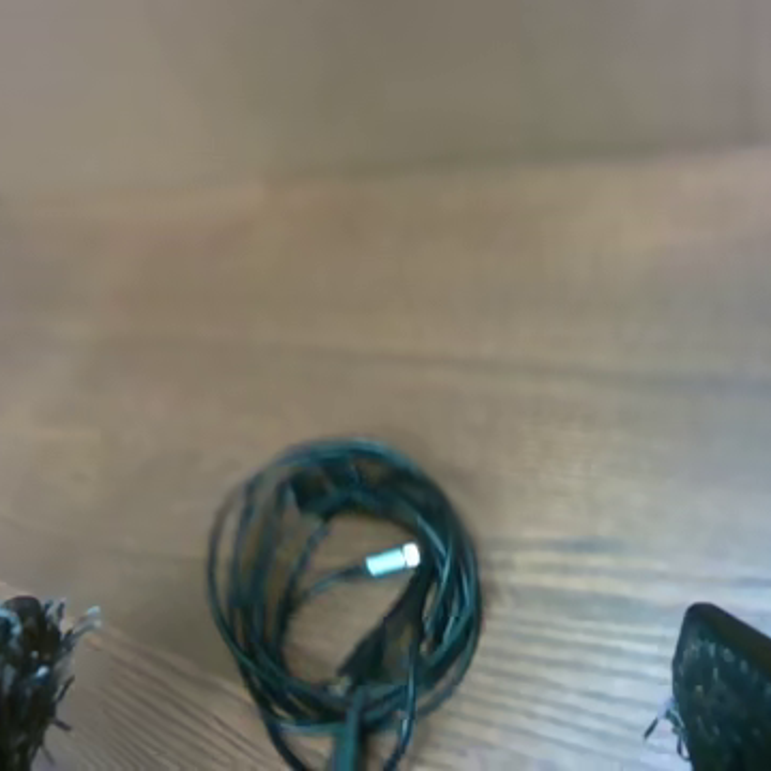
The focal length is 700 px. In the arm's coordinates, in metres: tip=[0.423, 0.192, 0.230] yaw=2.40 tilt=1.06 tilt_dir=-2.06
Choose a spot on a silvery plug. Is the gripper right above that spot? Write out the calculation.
Silvery plug: pixel (388, 562)
Where the gripper would land: (619, 768)
Gap right in the picture ≈ -0.101 m
Gap up in the picture ≈ 0.100 m
Picture right, in the arm's axes = (cos(yaw), sin(yaw)) = (cos(2.40), sin(2.40)) = (-0.737, 0.675)
Picture up, in the arm's axes = (-sin(yaw), cos(yaw)) = (-0.675, -0.737)
Move = gap right · picture right + gap up · picture up = -0.101 · (-0.737, 0.675) + 0.100 · (-0.675, -0.737) = (0.007, -0.142) m
Goal = tip + move = (0.423, 0.192) + (0.007, -0.142) = (0.430, 0.050) m
Length of the move = √(0.007² + (-0.142)²) = 0.142 m
Lined up (within 0.02 m)? 0.142 ≥ 0.02, so no
